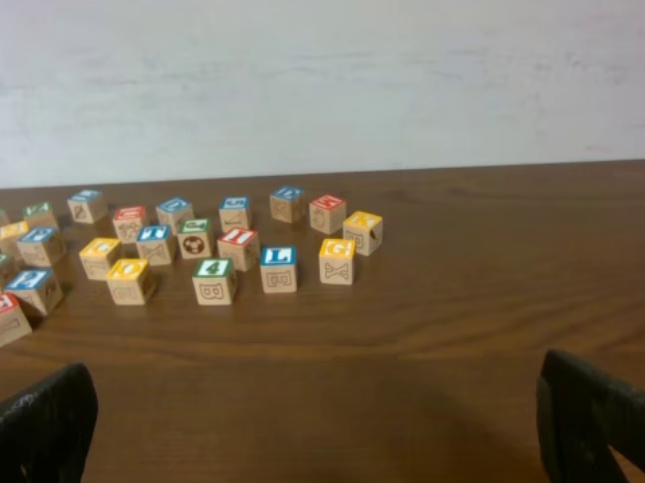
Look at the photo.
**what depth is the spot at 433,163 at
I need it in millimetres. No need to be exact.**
623 millimetres

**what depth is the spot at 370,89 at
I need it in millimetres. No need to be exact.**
569 millimetres

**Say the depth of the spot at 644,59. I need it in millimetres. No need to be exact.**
559 millimetres

